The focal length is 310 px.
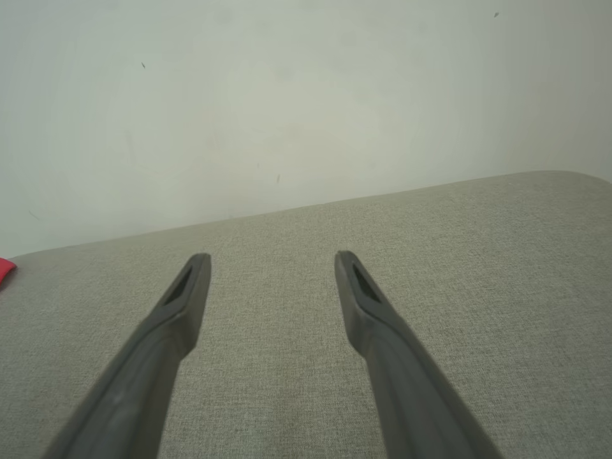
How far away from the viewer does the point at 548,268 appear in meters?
0.266

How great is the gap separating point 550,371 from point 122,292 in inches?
14.72

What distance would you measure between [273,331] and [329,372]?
5.7 centimetres

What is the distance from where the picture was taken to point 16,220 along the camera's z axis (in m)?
0.635

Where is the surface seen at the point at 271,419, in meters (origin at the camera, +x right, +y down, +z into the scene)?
(-0.022, 0.120, 0.196)

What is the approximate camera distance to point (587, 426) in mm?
168

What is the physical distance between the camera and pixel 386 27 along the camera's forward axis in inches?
18.70

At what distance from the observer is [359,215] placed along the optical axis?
15.57 inches

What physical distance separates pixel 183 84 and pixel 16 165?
1.319ft

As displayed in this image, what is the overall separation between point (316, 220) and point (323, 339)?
0.625ft

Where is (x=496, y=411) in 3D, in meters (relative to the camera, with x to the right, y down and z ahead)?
(0.109, 0.104, 0.182)

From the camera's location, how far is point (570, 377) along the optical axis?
19.0 centimetres

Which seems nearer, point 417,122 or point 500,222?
point 500,222

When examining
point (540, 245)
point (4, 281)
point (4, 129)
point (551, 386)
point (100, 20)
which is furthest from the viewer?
point (4, 129)

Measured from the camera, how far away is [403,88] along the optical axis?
51.4 centimetres

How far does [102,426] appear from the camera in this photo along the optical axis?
0.052 metres

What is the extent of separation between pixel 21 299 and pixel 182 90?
1.276 ft

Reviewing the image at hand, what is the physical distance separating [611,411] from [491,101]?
484 millimetres

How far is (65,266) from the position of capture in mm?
413

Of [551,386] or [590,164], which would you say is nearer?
[551,386]

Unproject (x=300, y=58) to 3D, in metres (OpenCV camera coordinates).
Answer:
(-0.009, -0.272, 0.494)

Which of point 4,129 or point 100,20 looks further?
point 4,129

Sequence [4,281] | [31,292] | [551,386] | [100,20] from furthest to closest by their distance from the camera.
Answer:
[100,20] → [4,281] → [31,292] → [551,386]
